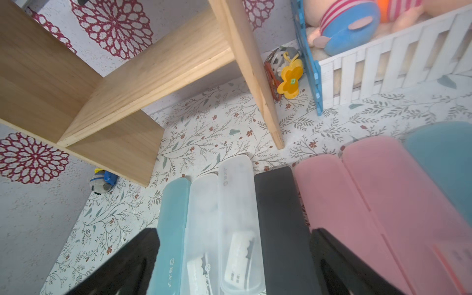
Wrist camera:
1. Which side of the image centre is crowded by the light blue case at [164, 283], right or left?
left
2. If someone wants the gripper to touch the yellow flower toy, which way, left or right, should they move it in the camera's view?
right
